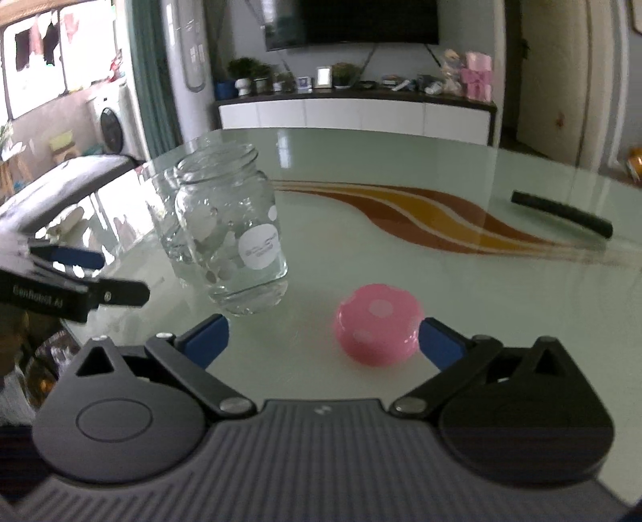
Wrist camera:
What depth would a depth sensor at the camera report for pixel (236, 359)? No need to be exact.
=> About 24 centimeters.
Is pixel (172, 277) out past 16 centimeters from the camera? Reply YES or NO.
=> YES.
what is distance of pixel (292, 70) to the camera
No need to be exact.
=> About 244 centimeters.
Judge whether pixel (358, 106) lies more than 160 centimeters away from the camera. Reply YES or NO.
=> YES.
Could you check if pixel (346, 189) is closer to the camera than 40 centimeters? Reply YES or NO.
=> NO.
